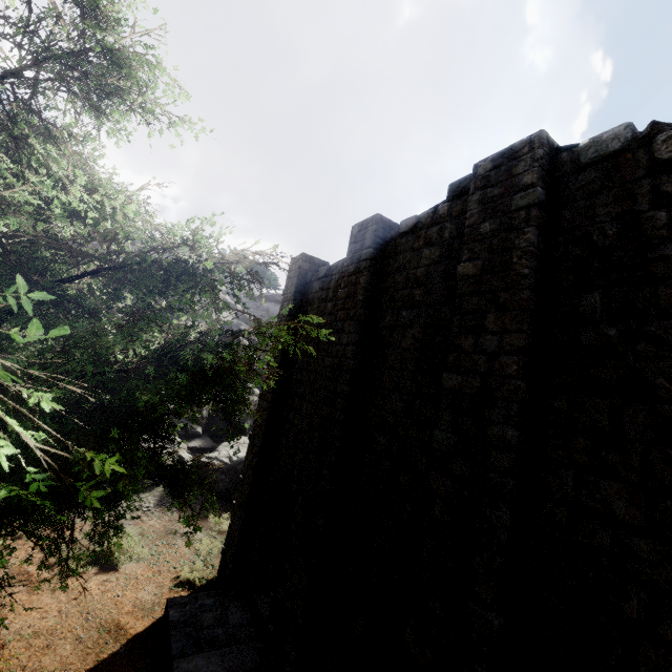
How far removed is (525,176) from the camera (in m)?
5.36

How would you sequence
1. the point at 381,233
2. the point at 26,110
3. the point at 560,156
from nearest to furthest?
the point at 26,110, the point at 560,156, the point at 381,233

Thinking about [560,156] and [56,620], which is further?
[56,620]

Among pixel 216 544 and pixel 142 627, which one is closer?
pixel 142 627

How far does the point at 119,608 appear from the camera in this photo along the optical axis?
397 inches

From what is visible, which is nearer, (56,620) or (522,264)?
(522,264)

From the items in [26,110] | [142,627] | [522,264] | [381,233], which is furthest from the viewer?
[142,627]

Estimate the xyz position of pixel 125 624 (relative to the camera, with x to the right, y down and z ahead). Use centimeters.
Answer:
(-603, 826, 962)

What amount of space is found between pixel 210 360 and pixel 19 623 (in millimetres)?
11311

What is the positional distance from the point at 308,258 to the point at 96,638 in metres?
13.1

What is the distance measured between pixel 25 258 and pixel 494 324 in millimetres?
6194

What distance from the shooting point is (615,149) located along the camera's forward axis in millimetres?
4672

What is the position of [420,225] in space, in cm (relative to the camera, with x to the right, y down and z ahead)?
(200, -262, 796)

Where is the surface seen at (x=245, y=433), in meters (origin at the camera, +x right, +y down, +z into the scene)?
(-6.67, 7.13, 24.67)

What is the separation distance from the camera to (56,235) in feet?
15.4

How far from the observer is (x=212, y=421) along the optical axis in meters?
24.4

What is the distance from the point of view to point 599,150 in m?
4.86

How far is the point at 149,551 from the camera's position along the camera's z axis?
509 inches

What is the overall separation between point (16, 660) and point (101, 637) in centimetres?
171

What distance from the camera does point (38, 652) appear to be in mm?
8234

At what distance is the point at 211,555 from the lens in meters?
13.6

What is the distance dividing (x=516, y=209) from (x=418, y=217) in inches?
118

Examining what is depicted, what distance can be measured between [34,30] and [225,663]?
12269 millimetres
